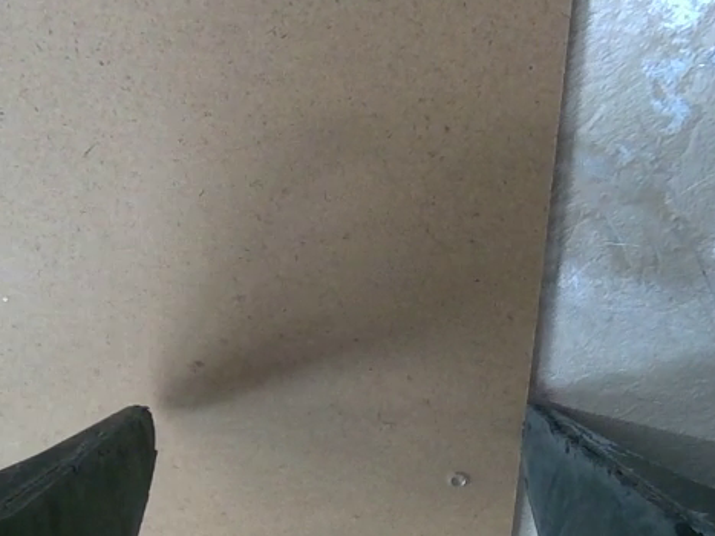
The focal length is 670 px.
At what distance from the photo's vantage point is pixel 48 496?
9.1 centimetres

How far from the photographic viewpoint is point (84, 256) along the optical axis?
0.515 ft

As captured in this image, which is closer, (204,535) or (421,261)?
(421,261)

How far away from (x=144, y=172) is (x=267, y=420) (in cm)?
6.6

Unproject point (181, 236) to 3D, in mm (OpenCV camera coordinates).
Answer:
(-40, -7, 150)

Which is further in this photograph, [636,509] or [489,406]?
[489,406]

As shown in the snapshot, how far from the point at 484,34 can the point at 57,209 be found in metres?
0.103

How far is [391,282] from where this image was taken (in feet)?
0.465

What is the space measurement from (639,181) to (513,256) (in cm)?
2.9

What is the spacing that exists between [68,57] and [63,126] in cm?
1.5

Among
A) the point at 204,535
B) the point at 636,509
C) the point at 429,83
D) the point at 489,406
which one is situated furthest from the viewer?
the point at 204,535

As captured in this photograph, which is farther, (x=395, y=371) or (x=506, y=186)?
(x=395, y=371)

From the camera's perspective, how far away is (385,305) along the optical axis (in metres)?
0.144

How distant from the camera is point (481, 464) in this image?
0.153 m

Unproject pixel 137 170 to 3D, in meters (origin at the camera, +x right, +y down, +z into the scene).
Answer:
(-0.049, -0.021, 0.147)

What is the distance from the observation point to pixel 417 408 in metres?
0.152

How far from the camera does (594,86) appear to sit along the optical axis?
0.362 feet

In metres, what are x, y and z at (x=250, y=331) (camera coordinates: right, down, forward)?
(-0.025, 0.015, 0.154)

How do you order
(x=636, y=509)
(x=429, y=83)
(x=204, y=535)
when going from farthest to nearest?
1. (x=204, y=535)
2. (x=429, y=83)
3. (x=636, y=509)

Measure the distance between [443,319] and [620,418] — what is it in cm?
4.1

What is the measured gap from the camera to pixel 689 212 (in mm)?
106

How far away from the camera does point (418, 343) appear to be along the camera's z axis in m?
0.145
